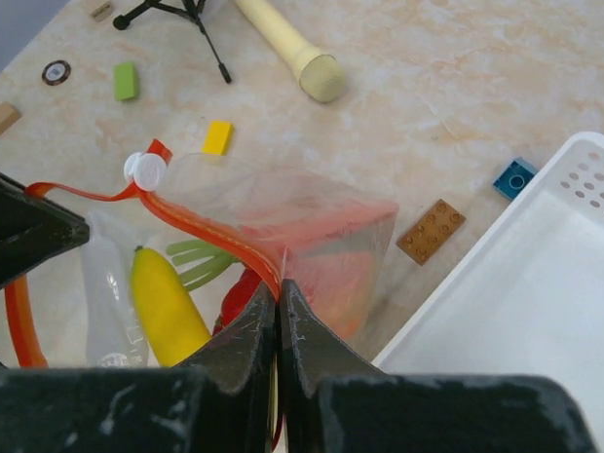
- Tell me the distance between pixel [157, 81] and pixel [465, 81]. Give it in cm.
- Straight line: 36.8 centimeters.
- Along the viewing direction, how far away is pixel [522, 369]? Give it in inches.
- I'd say 14.3 inches.
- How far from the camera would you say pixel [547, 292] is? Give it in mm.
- Approximately 384 millimeters.
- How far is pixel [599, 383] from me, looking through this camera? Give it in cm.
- The depth is 35.4 centimeters.
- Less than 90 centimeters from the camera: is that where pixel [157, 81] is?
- Yes.
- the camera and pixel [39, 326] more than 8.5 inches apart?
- Yes.
